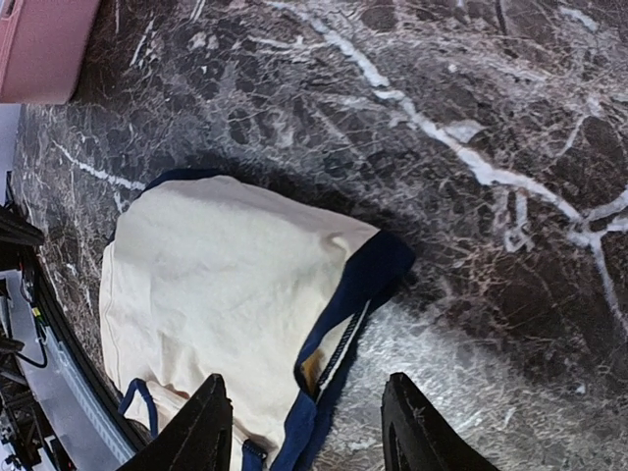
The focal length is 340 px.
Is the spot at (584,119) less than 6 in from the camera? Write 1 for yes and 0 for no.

1

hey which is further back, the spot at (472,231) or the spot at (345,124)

the spot at (345,124)

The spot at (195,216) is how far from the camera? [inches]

5.5 in

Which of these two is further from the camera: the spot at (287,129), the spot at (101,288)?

the spot at (101,288)

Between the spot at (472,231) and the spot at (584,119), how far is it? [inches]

2.3 in

